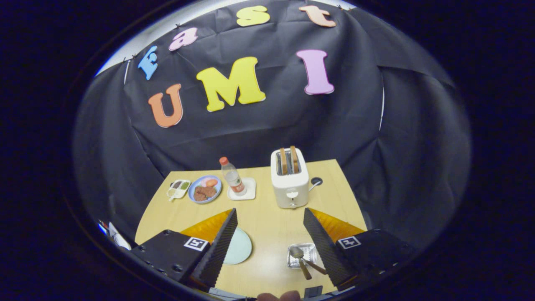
### Judging by the image, how wide do you think the white toaster is (millimeters)?
120 millimeters

### So which is further, the white coaster or the bottle?
the white coaster

### What's the as-the-crow-flies distance from the small divided tray seen at (178,189) to the white toaster seen at (289,185) (millimeters)?
642 millimeters

### Which is at a greater distance from the camera, the wooden table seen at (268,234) or the pale green plate?
the wooden table

